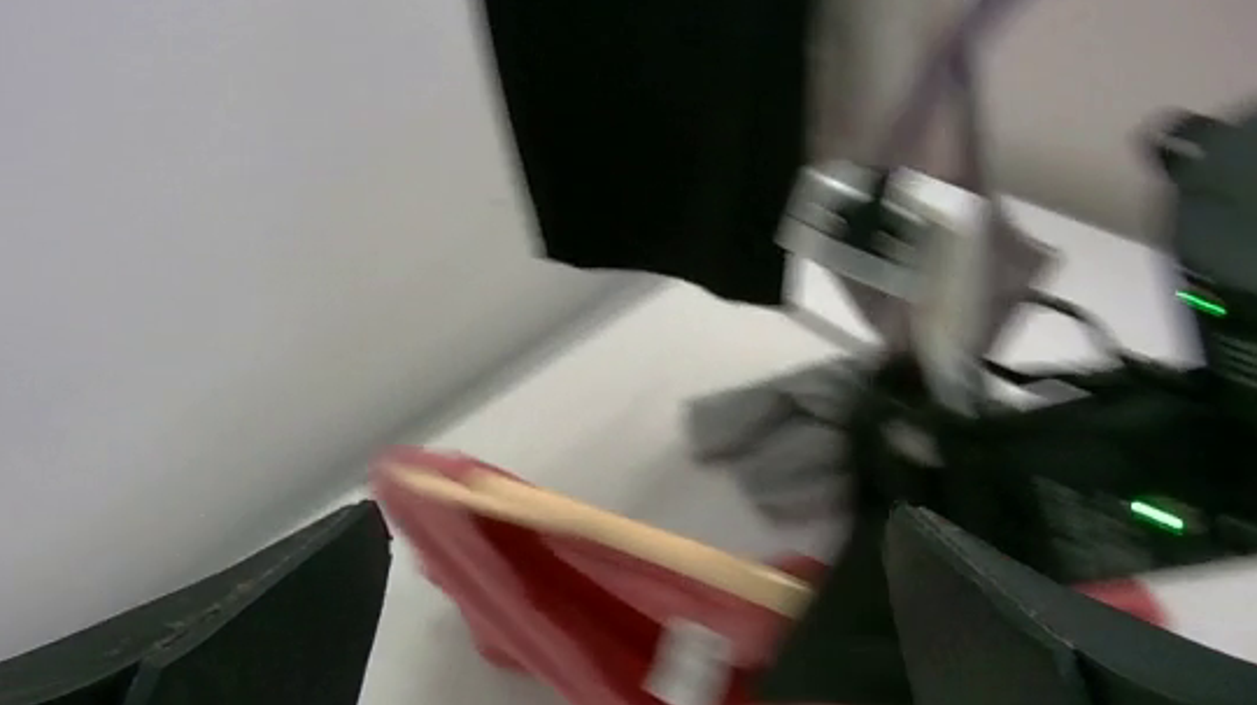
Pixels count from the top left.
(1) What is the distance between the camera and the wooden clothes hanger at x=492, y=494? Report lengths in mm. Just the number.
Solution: 351
